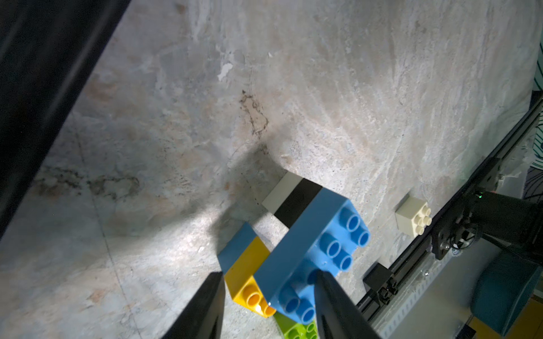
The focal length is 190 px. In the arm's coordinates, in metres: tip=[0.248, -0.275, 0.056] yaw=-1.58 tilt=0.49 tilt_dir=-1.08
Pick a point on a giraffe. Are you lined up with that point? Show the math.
Giraffe: pixel (305, 250)
Where the gripper would land: (268, 280)
Error right in the picture ≈ 0.016 m
Error up in the picture ≈ 0.016 m
Picture right, in the arm's axes = (cos(yaw), sin(yaw)) = (cos(-1.58), sin(-1.58)) = (-0.009, -1.000)
Picture up, in the arm's axes = (-sin(yaw), cos(yaw)) = (1.000, -0.009)
Move = error right × picture right + error up × picture up = 0.016 × (-0.009, -1.000) + 0.016 × (1.000, -0.009) = (0.016, -0.016) m
Target = tip + move = (0.248, -0.275) + (0.016, -0.016) = (0.264, -0.291) m
Distance to move = √(0.016² + (-0.016)²) = 0.023 m
Lined up (within 0.02 m)? 0.023 ≥ 0.02, so no
